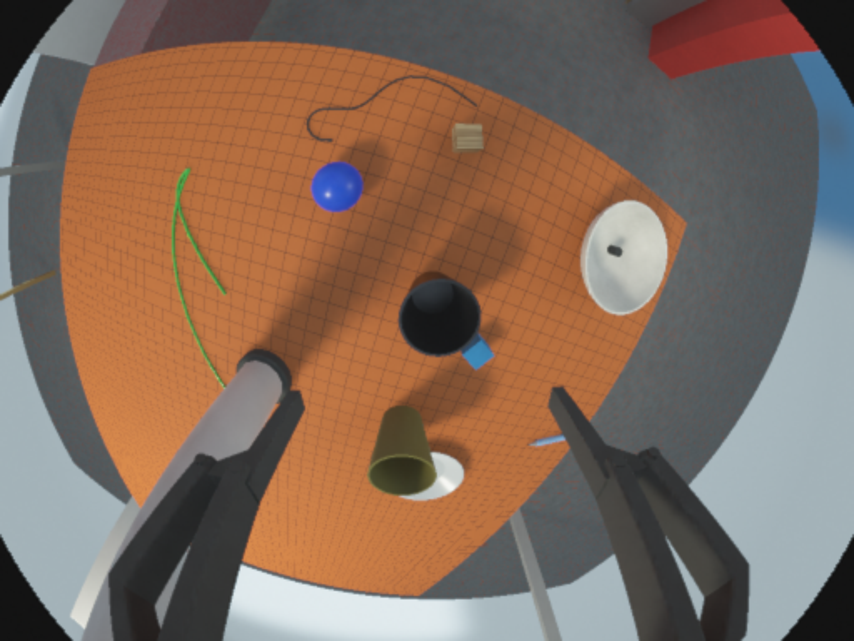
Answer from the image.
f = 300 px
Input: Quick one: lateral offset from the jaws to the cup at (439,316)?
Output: 0.018 metres to the right
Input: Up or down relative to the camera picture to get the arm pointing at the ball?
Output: Up
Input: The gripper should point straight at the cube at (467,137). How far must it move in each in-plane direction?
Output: 0.047 metres to the right; 0.153 metres up
